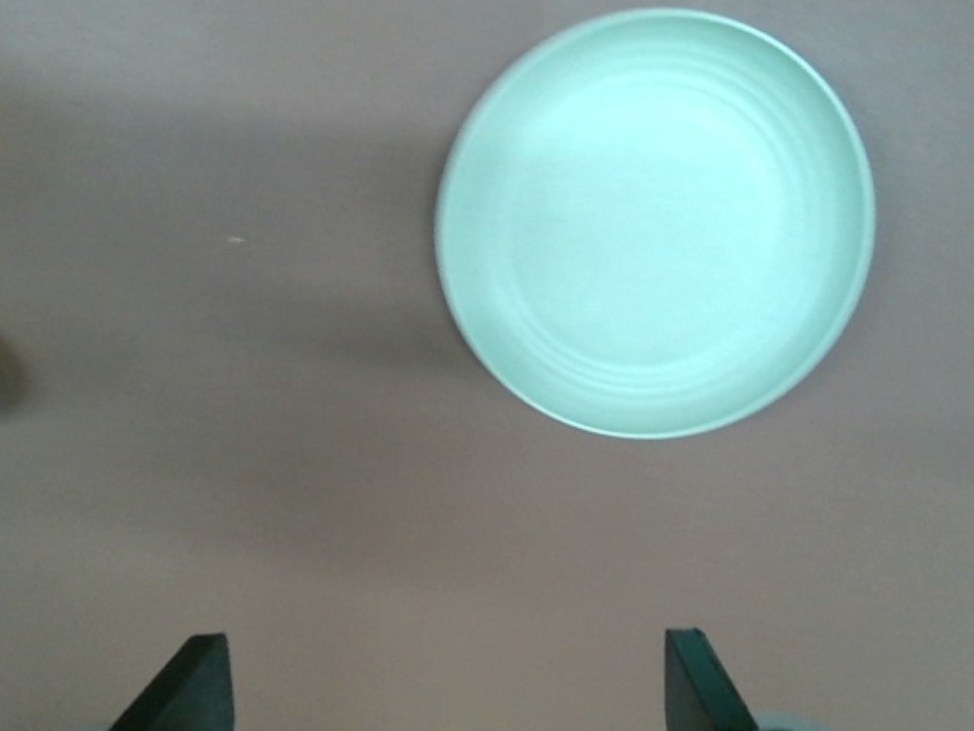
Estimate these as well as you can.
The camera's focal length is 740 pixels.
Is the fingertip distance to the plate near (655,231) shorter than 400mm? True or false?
true

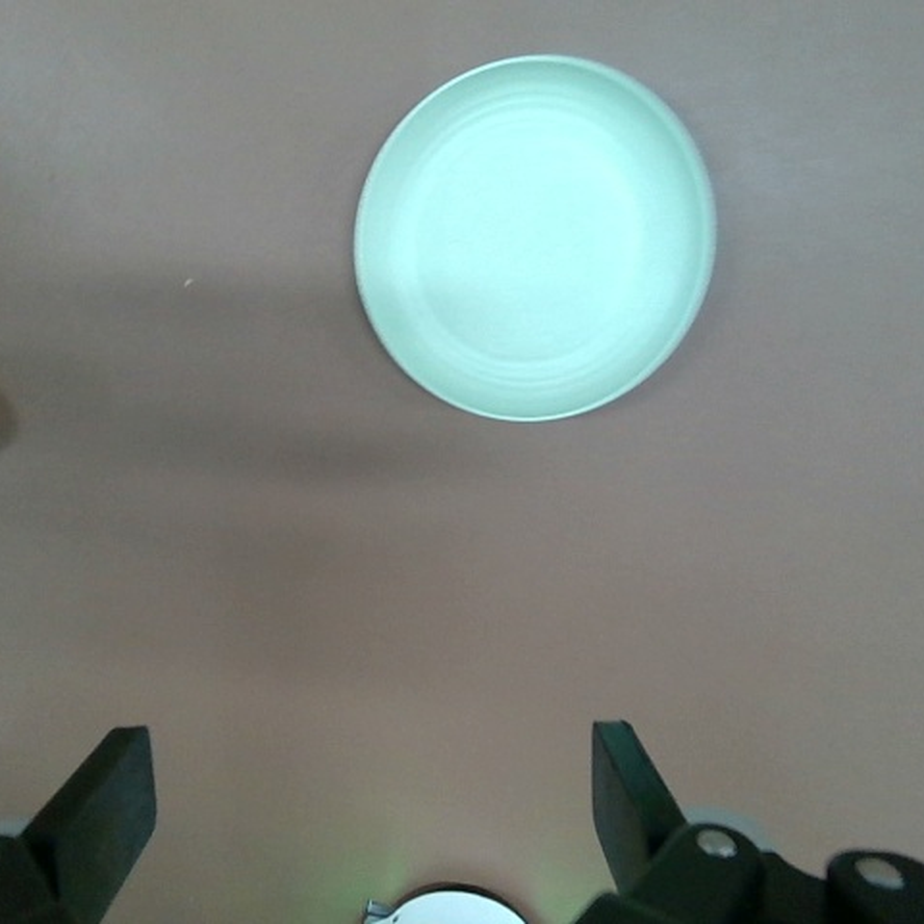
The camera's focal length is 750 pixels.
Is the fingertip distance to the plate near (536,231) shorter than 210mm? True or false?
false

